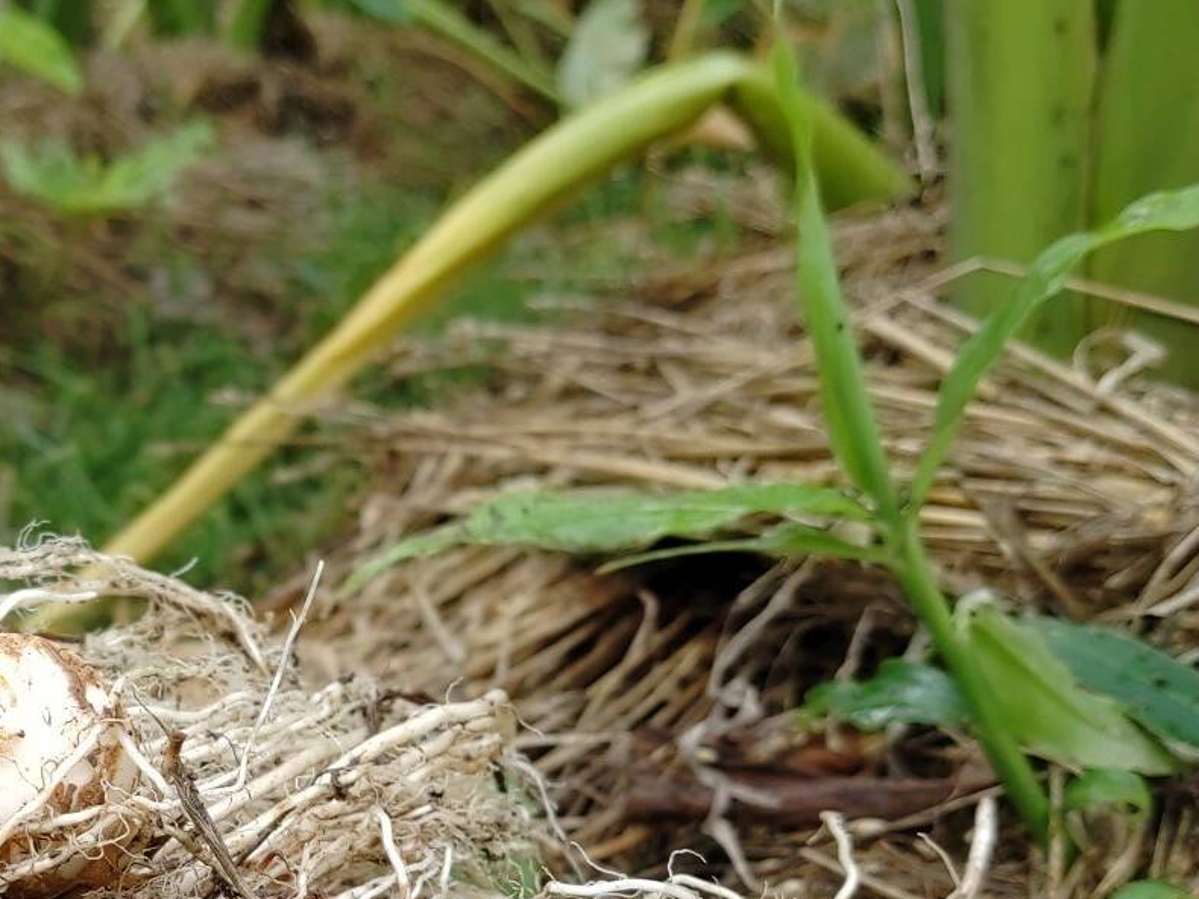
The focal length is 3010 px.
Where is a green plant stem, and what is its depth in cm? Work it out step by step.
Pixel: (487, 233)
Endpoints: (111, 536), (767, 81)
Span in pixels = √((767 - 111)² + (536 - 81)²) = 798 px
Actual span ≈ 22.8 cm
Depth = focal length · actual span / span in pixels = 3010 · 22.8 / 798 = 86.0 cm
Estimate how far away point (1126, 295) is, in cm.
79.6
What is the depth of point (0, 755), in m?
0.432
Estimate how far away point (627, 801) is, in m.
0.708
